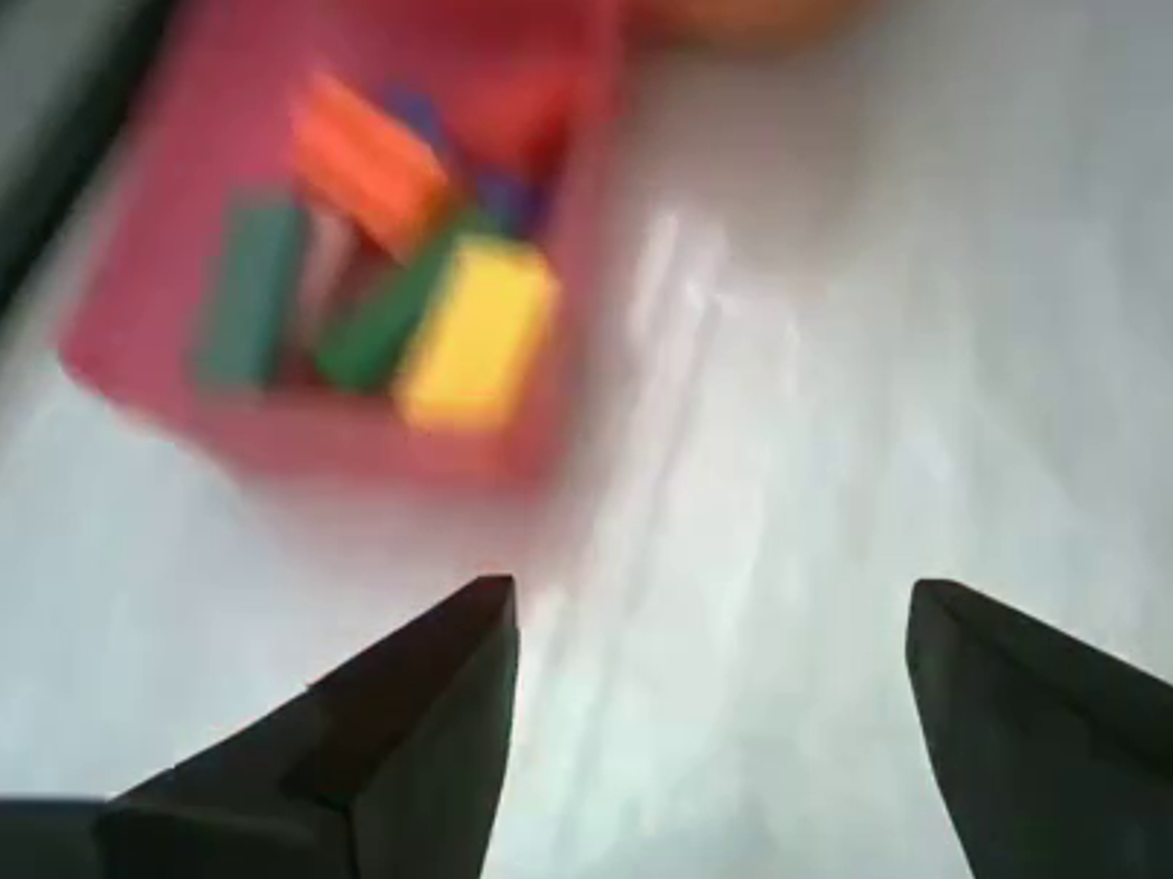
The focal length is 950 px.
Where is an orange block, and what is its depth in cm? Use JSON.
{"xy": [371, 167], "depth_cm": 29.6}
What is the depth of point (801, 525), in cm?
27.1
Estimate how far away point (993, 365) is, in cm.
28.6
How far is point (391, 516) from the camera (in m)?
0.28
